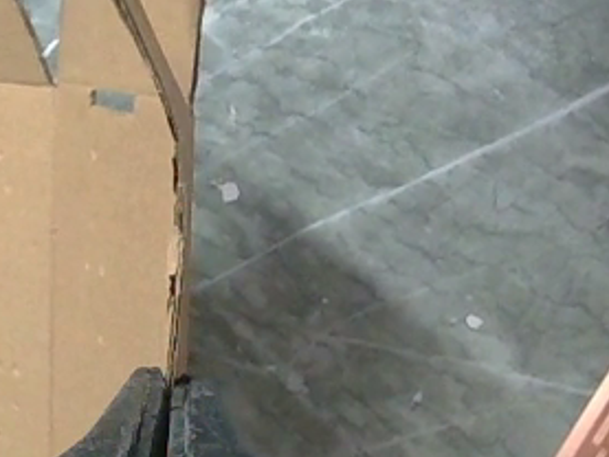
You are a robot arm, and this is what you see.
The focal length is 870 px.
Is the spot at (240, 150) nearer than 20 cm to the camera or not?
no

At what distance from the camera does the spot at (374, 196) appear (cm)? Just the number.
28.5

Estimate how far from the lens the spot at (555, 137) is. Use cm. Just the number.
26.7

Which object lies further away from the lens, the spot at (394, 5) or the spot at (49, 416)?
spot at (394, 5)

Give the depth of the spot at (53, 326) relative to the camera. Use cm. Just the number.
25.2

Can you measure the spot at (555, 137) to the spot at (53, 326) (cm)? Just the number.
15.9

Distance, the spot at (49, 416) to the spot at (374, 196) (cm)? Just the number.
12.5

Taking 10 cm as the threshold, is the spot at (84, 198) beyond it from the camera?
yes

